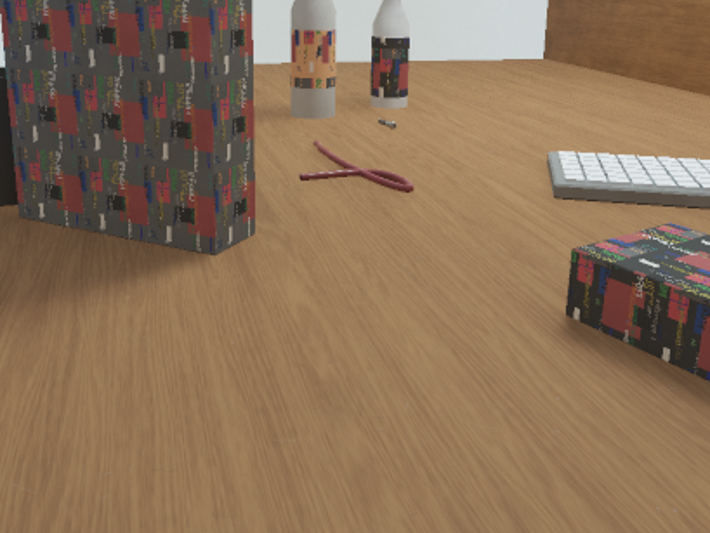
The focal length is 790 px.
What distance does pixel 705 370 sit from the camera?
0.403m

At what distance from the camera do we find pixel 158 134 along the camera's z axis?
53.6cm

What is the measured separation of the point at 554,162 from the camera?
0.768 metres

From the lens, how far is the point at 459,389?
390mm

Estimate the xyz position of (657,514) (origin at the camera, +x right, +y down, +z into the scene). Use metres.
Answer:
(0.112, 0.091, 0.309)

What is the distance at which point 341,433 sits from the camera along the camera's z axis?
0.353 m

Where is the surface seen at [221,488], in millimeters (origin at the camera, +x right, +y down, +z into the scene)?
(-52, 85, 316)

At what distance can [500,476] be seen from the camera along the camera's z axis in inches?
12.92

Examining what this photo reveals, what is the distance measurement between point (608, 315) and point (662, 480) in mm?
131

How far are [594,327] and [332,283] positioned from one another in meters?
0.160

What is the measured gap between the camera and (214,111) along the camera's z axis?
20.27 inches

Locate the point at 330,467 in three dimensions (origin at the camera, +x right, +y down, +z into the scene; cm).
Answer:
(-1.0, 8.0, 33.0)

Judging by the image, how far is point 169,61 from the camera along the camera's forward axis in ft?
1.684

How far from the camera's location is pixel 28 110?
0.579 meters
